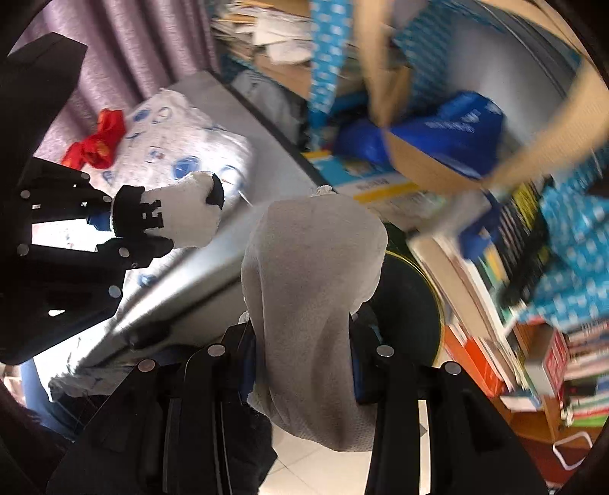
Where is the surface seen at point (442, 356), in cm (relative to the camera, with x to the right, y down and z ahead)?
(38.1, 28.3, 49.8)

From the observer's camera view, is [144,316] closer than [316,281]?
No

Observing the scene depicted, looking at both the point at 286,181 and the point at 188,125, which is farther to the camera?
the point at 188,125

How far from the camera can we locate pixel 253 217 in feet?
0.75

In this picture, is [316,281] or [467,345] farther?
[467,345]

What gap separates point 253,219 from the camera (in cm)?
22.8

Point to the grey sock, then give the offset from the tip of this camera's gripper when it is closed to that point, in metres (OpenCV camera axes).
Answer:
[312, 305], offset (0.004, -0.015, -0.038)

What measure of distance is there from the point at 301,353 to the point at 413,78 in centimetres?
41.3

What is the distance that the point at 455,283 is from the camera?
211 mm

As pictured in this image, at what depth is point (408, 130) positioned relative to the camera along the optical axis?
0.750 ft

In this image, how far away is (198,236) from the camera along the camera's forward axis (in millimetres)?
145

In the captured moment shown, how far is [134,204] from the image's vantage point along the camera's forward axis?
4.53 inches

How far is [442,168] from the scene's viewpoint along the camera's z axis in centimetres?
12.7

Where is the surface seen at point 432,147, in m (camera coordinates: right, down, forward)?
(0.139, -0.109, 0.200)

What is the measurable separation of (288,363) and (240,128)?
29.2 cm

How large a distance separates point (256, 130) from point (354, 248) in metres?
0.24

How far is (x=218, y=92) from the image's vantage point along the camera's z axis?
12.41 inches

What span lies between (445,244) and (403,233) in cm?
14.7
